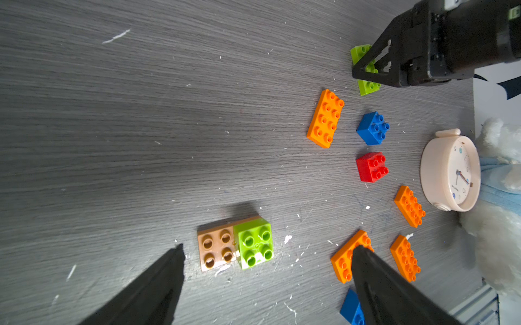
If the goal is to get the cream alarm clock farther from the photo's vertical midline, should I tap its left or right side?
left
If you cut the picture in two and binned the half with the cream alarm clock, which half, left or right, did you bin?
right
Turn the image a quarter turn anticlockwise: which of the cream alarm clock or the green square brick seen at (254, 244) is then nearer the left-hand edge?
the cream alarm clock
